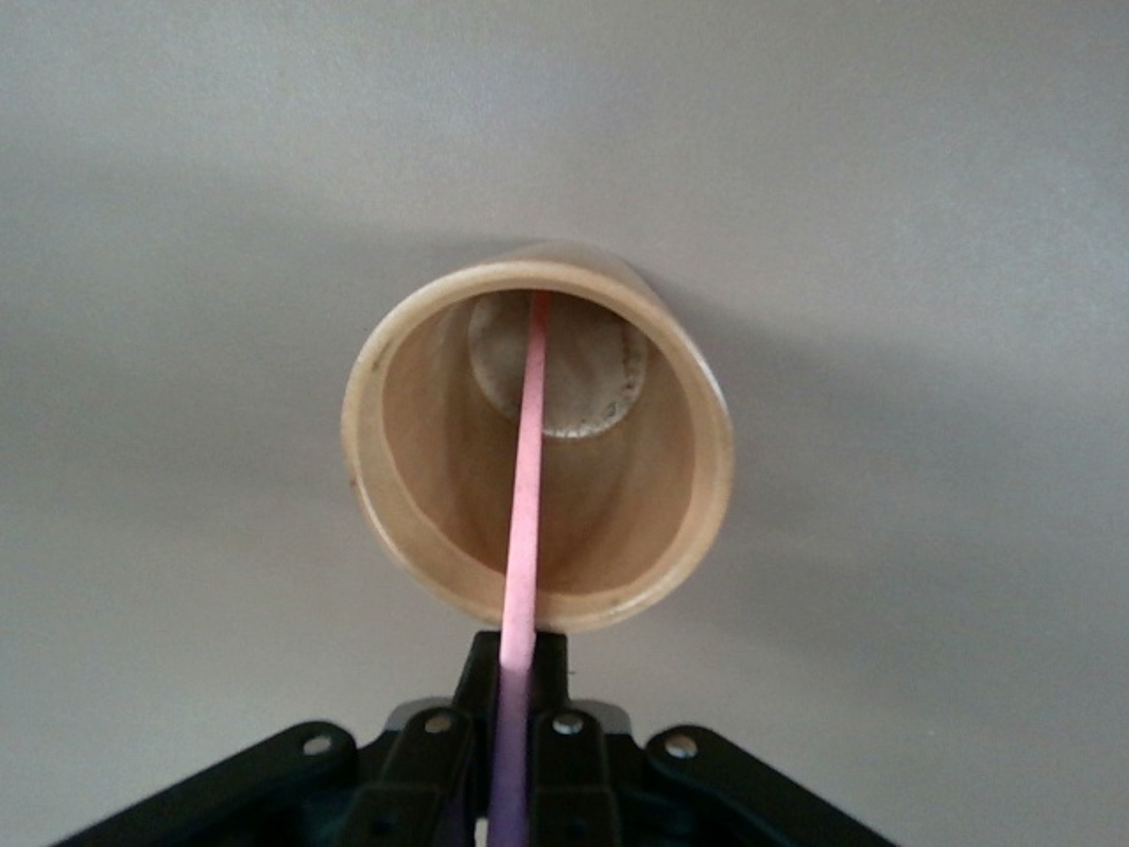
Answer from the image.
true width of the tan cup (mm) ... 79
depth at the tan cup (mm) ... 216
